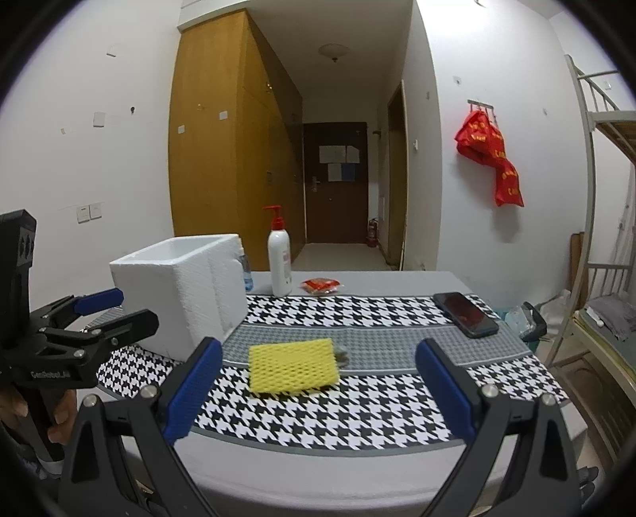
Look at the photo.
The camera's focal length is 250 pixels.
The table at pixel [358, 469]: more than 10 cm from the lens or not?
yes

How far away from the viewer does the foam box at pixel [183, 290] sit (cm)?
Estimated at 25.8 cm.

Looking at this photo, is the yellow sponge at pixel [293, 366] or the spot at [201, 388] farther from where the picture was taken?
The yellow sponge at pixel [293, 366], by depth.

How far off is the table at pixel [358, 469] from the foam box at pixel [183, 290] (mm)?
Just about 267 mm.

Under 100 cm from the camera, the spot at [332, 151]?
no

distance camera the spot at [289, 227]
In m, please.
I'd estimate 2.868 m.

